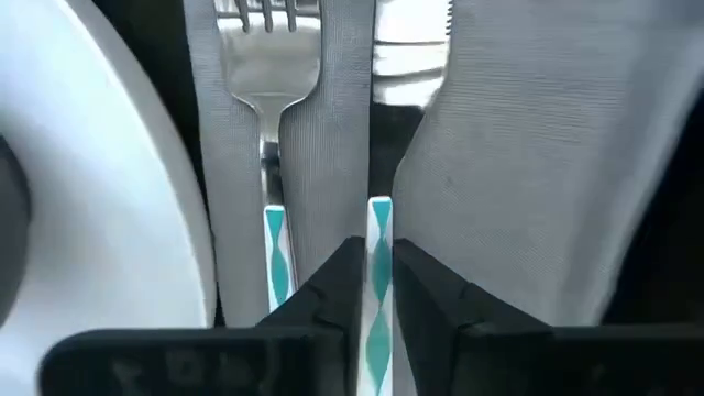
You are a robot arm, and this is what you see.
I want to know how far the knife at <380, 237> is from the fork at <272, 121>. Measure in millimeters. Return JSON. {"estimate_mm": 48}
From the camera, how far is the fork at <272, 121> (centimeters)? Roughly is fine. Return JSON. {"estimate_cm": 11}
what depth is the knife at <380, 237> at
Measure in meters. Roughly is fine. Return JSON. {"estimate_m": 0.11}
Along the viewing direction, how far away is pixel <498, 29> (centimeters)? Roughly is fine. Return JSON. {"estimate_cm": 9}
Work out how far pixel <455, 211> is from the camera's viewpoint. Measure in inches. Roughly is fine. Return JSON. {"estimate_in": 4}
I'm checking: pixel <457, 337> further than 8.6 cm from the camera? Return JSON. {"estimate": false}
